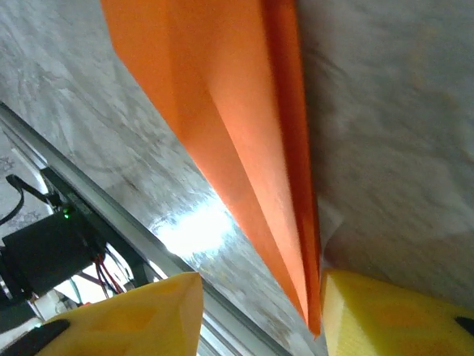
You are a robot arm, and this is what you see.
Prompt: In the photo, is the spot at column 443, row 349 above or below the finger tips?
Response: below

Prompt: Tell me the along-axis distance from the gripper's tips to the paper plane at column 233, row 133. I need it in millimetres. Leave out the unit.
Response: 21

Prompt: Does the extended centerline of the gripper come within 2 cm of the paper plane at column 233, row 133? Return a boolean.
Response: false

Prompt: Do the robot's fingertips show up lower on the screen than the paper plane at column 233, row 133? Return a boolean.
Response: true

